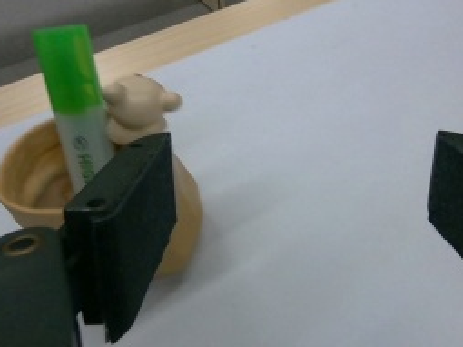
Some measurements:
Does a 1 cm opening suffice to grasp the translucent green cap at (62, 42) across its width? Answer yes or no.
No
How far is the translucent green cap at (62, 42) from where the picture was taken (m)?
Approximately 0.173 m
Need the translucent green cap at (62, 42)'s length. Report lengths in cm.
Approximately 3.8 cm
